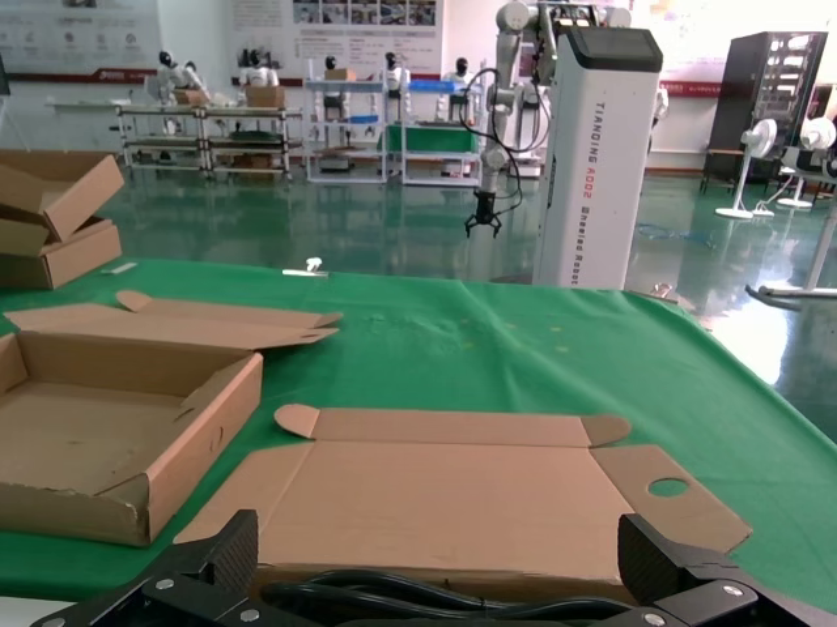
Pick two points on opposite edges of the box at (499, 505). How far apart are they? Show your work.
Real size ~ 34.1 cm
Edges: (214, 496), (734, 514)
Size in the image = sqrt((734 - 214)**2 + (514 - 496)**2) = 520 px
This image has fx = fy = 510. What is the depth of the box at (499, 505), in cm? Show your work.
Depth = focal length * real size / size in the image = 510 * 34.1 / 520 = 33.4 cm
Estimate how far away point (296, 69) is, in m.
5.72
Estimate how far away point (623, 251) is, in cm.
157.2
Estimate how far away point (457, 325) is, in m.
0.65
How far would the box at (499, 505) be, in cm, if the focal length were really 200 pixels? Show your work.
Depth = focal length * real size / size in the image = 200 * 34.1 / 520 = 13.1 cm
